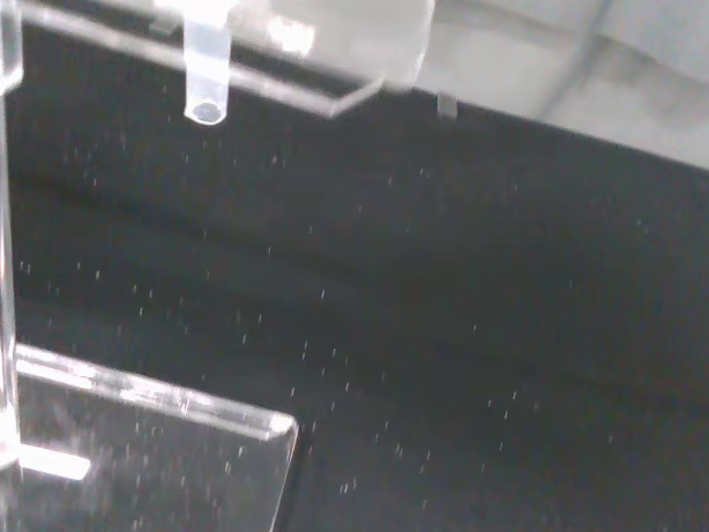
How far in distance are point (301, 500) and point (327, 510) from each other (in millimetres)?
10

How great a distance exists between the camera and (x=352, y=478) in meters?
0.28

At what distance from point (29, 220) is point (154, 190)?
7.2 centimetres

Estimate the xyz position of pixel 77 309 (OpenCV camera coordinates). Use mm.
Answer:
(-124, 20, 319)

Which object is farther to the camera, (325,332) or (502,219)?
(502,219)

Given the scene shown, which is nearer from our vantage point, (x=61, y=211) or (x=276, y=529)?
(x=276, y=529)

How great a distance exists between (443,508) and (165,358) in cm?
13.3

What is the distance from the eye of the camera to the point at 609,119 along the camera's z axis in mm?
1016

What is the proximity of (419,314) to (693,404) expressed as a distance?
0.15m

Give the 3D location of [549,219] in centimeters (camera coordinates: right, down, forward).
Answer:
(13.9, -3.3, 50.4)

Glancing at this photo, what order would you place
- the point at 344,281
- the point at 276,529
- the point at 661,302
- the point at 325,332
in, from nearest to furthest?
the point at 276,529 < the point at 325,332 < the point at 344,281 < the point at 661,302

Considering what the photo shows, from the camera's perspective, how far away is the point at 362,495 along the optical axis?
277mm

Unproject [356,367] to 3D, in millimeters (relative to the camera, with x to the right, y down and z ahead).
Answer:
(1, 48, 333)

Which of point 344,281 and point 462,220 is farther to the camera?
point 462,220

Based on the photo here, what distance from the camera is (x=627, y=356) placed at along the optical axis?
39.6 cm

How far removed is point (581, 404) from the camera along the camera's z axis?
0.35 m

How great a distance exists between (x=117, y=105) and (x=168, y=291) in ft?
0.64

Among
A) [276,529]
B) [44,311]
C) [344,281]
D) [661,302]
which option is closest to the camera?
[276,529]

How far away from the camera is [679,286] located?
474 mm

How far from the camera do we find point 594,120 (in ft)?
3.34

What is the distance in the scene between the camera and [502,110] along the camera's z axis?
1.03 meters

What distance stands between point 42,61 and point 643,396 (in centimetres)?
44.8

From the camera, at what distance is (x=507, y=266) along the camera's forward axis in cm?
43.9
